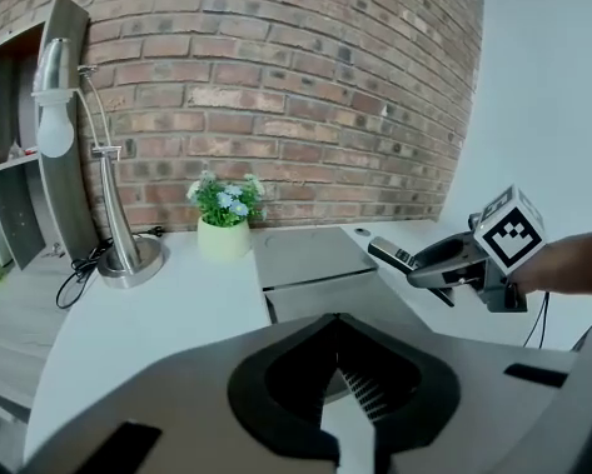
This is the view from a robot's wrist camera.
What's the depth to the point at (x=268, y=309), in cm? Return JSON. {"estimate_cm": 28.1}
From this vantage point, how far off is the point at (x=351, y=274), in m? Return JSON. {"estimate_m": 0.353}
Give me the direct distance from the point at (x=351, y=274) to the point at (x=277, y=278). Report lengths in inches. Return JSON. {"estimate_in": 5.5}
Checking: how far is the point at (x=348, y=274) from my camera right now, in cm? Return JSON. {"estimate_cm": 35.1}
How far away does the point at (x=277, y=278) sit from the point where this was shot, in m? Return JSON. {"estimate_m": 0.324}
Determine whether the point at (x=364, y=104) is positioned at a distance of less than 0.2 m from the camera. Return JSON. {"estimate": false}
